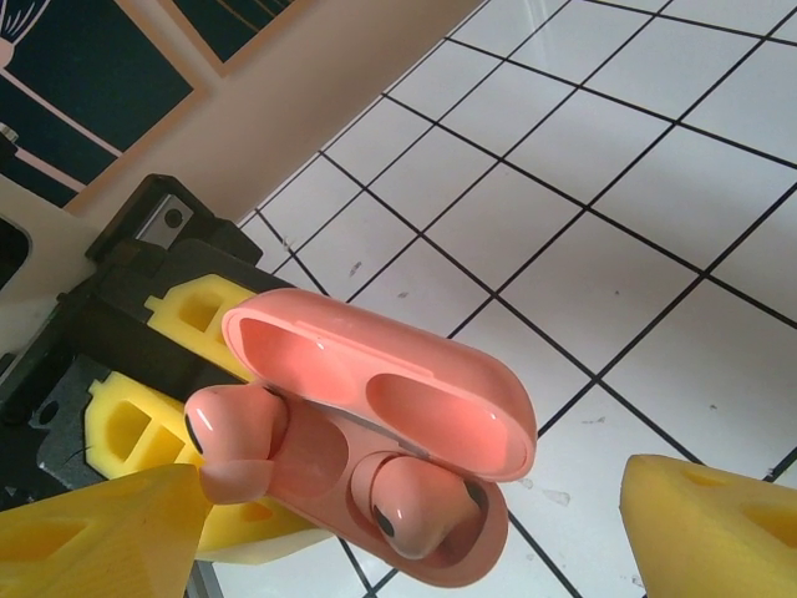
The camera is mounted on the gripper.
### Should the photographer's focus distance for the lid @ (461,383) be set nearer or farther compared with that for the tile @ (599,285)?
A: nearer B: farther
A

### Sweeping the gripper from the image's right edge toward its left edge, which object does it meet first, the tile @ (599,285) or the earbud @ (237,422)?
A: the earbud B: the tile
B

### Cutting away the image from the top down, is the tile @ (599,285) gone before the earbud @ (237,422)?
A: no B: yes
B

### Cutting the print down the middle and keeping only the left piece, would you still have most of the tile @ (599,285)?
A: no B: yes
A

### If the photo were a map with north at the top, would the lid @ (461,383) be south of the tile @ (599,285)?
A: yes B: no
A

